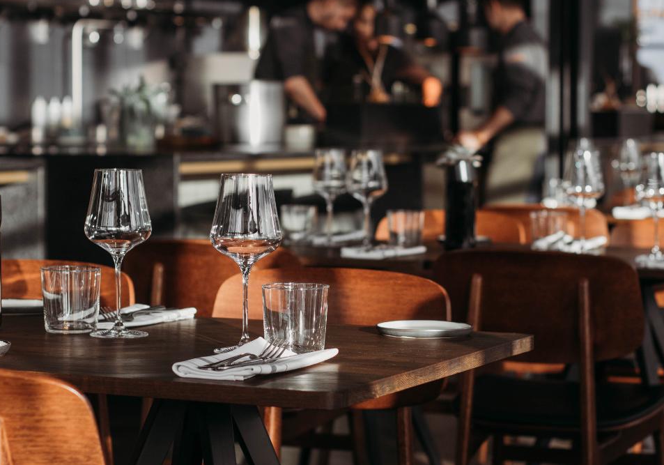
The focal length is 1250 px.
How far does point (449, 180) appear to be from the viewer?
145 inches

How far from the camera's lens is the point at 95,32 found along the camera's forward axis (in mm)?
8238

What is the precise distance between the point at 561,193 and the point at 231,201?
312 centimetres

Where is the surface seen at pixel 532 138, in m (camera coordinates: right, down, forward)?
(1.31, -0.62, 8.20)

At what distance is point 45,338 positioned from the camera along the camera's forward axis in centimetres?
196

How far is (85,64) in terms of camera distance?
826 centimetres

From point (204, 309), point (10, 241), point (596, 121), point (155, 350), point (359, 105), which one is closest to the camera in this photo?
point (155, 350)

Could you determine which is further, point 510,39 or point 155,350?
point 510,39

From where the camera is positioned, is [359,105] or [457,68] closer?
[359,105]

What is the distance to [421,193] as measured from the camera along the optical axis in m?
6.35

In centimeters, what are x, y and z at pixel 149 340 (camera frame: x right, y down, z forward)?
(-28, 17, 193)

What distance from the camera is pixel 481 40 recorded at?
7.85 m

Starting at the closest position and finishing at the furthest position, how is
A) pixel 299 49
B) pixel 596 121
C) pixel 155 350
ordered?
pixel 155 350 < pixel 299 49 < pixel 596 121

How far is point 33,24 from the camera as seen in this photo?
7892mm

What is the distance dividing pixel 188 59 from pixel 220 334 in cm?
615

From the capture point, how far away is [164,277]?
293 cm

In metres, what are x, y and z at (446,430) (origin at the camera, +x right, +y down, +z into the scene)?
(0.44, 0.75, 4.73)

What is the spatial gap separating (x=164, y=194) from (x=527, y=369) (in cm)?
168

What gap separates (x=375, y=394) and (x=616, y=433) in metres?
1.53

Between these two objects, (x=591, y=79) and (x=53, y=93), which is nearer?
(x=53, y=93)

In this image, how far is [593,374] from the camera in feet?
9.05

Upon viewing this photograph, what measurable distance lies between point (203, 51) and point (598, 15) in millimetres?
3125

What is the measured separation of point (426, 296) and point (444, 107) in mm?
7867
